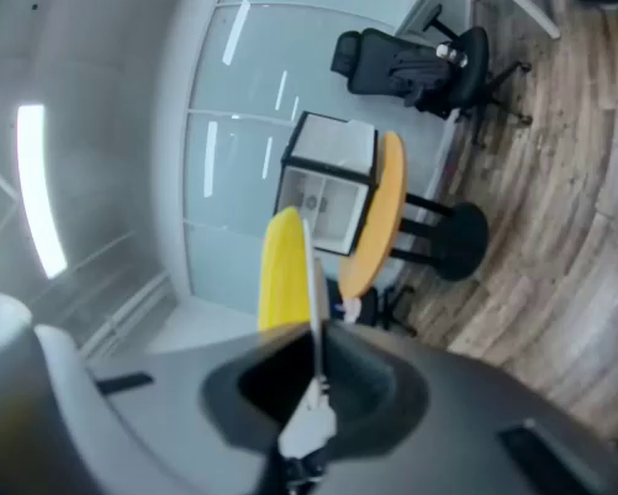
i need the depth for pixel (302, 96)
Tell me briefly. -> Roughly 1139 mm from the viewpoint.
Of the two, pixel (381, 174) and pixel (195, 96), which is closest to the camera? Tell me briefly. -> Should be pixel (381, 174).
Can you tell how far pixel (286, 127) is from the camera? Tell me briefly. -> Roughly 1255 mm from the viewpoint.
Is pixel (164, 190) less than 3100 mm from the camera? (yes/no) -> yes
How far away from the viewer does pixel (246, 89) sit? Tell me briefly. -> Estimated at 1141 mm.
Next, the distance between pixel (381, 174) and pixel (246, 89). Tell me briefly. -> I get 1289 mm.
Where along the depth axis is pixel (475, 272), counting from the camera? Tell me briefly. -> Pixel (475, 272) sits about 855 mm away.
